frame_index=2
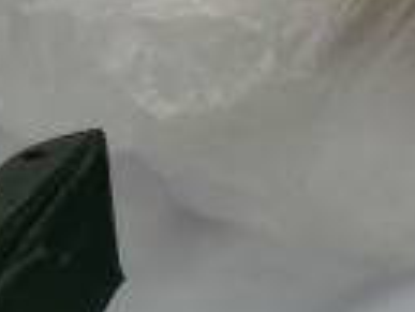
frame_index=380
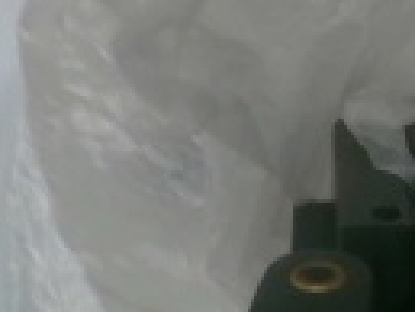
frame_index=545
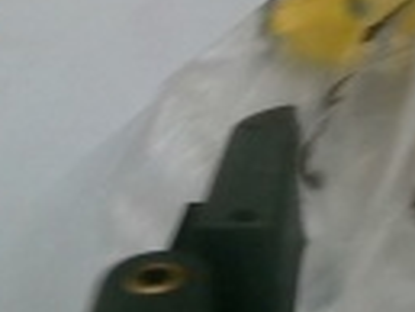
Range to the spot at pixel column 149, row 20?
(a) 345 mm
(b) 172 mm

a

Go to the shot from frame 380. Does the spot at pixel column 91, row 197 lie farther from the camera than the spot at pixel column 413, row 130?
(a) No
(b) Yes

b

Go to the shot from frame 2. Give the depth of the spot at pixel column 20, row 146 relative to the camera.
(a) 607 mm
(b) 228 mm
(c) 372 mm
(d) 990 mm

b

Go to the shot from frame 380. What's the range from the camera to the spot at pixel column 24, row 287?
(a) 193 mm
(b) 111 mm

a

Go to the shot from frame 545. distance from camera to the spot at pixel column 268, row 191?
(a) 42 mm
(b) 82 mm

b

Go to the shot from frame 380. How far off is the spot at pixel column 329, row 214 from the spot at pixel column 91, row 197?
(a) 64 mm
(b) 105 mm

b

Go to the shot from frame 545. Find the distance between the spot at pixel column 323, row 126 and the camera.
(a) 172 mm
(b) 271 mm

b

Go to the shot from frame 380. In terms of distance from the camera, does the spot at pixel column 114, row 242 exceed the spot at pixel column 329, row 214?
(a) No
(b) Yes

b

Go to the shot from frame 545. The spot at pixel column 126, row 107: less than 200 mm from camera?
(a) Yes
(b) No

b

